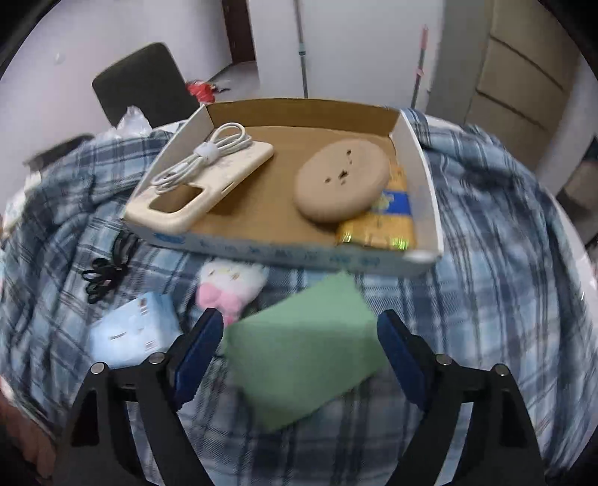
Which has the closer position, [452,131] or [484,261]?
[484,261]

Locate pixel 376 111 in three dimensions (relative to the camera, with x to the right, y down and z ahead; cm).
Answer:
(8.8, -15.4, 21.1)

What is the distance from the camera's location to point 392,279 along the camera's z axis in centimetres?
15.6

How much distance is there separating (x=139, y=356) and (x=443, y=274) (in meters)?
0.220

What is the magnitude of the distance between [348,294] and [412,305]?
0.049 m

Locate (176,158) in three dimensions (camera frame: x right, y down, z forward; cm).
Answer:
(-13.0, -9.7, 20.7)

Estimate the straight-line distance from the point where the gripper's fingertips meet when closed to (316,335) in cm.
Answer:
2.0

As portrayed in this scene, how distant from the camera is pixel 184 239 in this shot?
0.151 meters

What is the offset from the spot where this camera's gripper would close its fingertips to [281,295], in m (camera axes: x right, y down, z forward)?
(-0.012, -0.005, 0.026)

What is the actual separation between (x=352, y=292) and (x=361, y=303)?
10mm

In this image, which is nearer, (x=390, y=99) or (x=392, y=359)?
(x=392, y=359)

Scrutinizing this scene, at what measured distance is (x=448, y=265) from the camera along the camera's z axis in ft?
0.509

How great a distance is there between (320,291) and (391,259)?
0.166 feet

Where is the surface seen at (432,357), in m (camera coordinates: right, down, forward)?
(0.050, 0.040, 0.068)

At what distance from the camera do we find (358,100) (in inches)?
41.21

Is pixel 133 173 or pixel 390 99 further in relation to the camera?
pixel 390 99

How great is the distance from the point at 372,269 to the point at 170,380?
13.0 centimetres

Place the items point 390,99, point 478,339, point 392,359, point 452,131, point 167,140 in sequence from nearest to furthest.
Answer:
point 392,359 < point 478,339 < point 452,131 < point 167,140 < point 390,99

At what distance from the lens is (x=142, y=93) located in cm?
59.4

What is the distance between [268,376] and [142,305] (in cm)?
9.5

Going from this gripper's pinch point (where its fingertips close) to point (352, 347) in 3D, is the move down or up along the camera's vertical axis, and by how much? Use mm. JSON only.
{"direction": "down", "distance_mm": 25}

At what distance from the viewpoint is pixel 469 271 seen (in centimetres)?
15.2

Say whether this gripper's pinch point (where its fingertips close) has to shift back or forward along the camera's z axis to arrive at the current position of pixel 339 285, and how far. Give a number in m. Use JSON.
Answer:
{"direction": "forward", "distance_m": 0.024}

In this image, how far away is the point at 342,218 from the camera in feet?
0.519

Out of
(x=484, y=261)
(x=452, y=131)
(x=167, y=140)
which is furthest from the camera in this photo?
(x=167, y=140)

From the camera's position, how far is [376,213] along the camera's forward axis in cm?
16.2

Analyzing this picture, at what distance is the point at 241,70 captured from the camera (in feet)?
8.431
